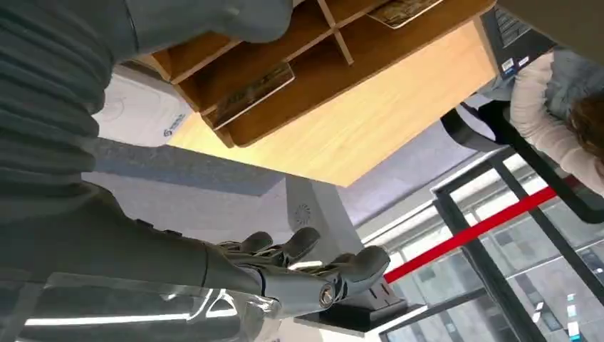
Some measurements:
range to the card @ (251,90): 19.1 cm
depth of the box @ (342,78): 20.5 cm
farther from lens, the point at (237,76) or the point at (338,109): the point at (338,109)
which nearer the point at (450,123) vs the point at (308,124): the point at (308,124)
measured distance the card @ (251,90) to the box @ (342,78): 6.1 cm
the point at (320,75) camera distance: 21.2 cm
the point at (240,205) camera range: 203.6 cm
